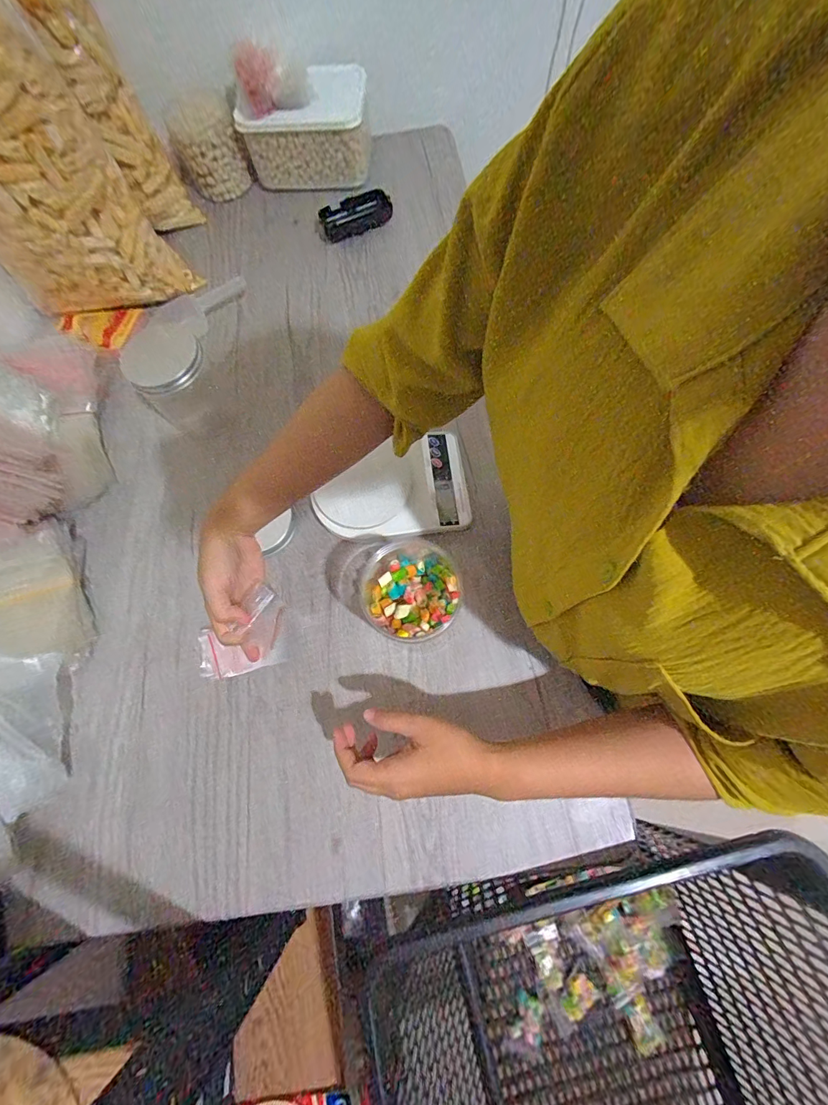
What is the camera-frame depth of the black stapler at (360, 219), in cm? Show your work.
Edges: (319, 227), (392, 203)
Real size across the line of sight ~ 11.9 cm
Size in pixels = sqrt((392 - 319)**2 + (227 - 203)**2) = 77 px
Focal length ~ 410 px
Depth = focal length * real size / size in pixels = 410 * 11.9 / 77 = 63.4 cm
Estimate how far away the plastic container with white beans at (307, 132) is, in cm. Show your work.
Edges: (235, 127), (369, 127)
Real size across the line of sight ~ 20.6 cm
Size in pixels = 369 - 235 = 134 px
Depth = focal length * real size / size in pixels = 410 * 20.6 / 134 = 63.0 cm
